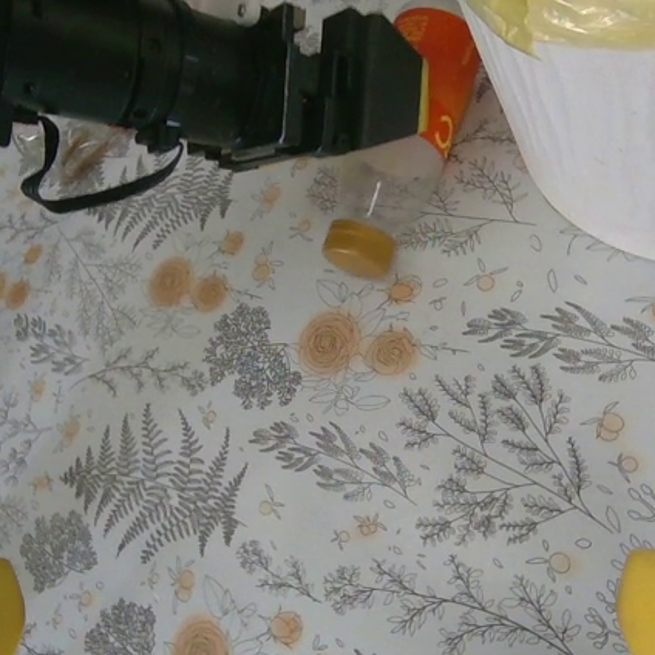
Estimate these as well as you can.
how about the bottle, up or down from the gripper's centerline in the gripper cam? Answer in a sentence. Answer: In image space, the end effector points at the bottle after moving up.
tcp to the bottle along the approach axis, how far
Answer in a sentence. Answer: The along-axis distance from the fingertips to the bottle works out to 27.4 cm.
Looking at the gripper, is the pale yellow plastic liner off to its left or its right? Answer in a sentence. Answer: To reach the pale yellow plastic liner, the hand has to go right.
